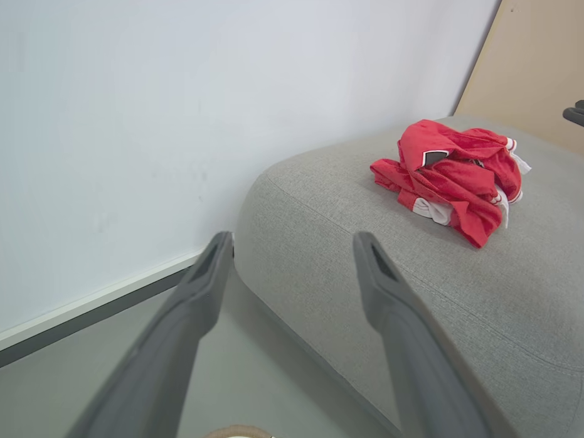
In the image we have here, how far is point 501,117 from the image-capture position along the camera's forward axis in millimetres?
1280

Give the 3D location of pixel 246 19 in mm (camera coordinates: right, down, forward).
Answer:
(-75, -329, 490)

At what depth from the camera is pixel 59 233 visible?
0.449 meters

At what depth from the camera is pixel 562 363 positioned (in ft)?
1.026

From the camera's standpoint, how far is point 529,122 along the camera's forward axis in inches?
48.24

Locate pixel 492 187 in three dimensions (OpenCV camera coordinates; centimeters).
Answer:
(26.0, -4.0, 39.3)

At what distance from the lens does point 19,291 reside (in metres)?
0.449

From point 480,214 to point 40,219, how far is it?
0.605m

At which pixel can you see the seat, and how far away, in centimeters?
(453,293), 36.2 centimeters

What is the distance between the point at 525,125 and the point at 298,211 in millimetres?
1277

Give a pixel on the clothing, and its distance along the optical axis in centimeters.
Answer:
[453,181], 40.5 centimeters

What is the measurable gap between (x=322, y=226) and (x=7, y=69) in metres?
0.419

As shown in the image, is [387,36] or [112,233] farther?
[387,36]

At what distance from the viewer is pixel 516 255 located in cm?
39.7

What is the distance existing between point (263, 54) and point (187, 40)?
0.505ft

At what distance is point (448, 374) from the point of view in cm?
6.9

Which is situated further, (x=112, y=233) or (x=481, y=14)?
(x=481, y=14)

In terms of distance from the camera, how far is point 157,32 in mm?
406
